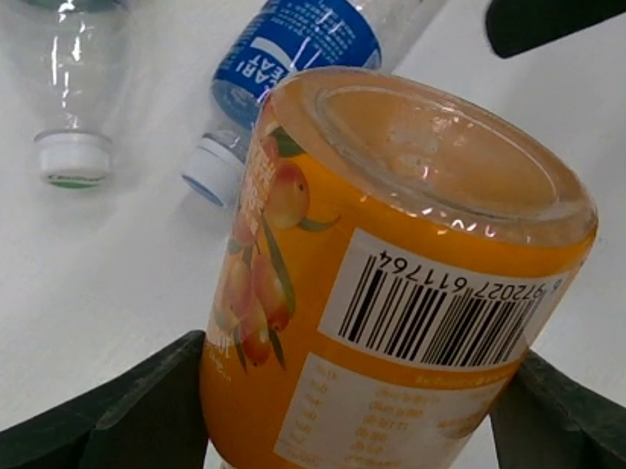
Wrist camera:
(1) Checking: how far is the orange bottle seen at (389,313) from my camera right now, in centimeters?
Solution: 8.5cm
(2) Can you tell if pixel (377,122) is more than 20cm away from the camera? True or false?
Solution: false
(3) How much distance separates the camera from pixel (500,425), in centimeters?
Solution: 12.1cm
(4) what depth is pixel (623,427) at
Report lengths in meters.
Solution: 0.079m
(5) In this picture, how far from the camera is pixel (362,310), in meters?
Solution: 0.086m
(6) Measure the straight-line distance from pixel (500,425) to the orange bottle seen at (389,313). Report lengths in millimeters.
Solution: 55mm
